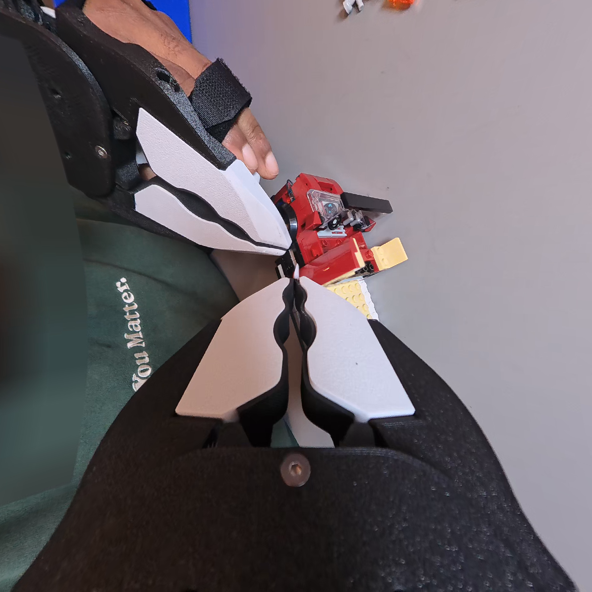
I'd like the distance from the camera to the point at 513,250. 4.9 in
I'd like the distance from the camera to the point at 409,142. 5.9 in
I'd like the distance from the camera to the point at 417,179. 5.9 in
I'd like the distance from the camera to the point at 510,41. 4.4 in
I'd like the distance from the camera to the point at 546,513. 5.3 in
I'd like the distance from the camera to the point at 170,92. 4.0 in
